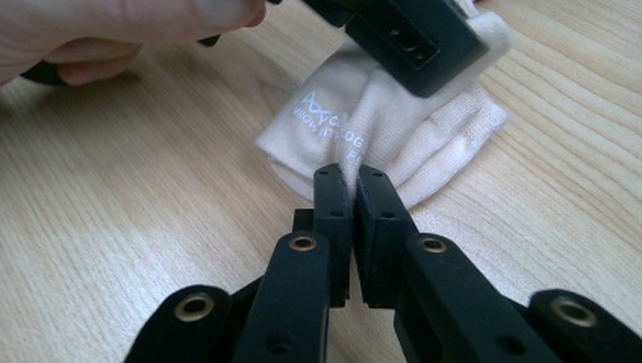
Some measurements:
[request] What's the camera's distance to the small cream cloth at (394, 127)?
[reply] 9.9 cm
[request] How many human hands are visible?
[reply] One hand
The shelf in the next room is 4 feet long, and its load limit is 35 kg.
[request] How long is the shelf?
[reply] 4 feet
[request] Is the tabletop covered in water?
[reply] No, the tabletop looks dry.
[request] Which is nearer in depth, the surface at (424, 127) or the surface at (180, 97)?
[reply] the surface at (424, 127)
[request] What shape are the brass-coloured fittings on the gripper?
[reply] They are round.
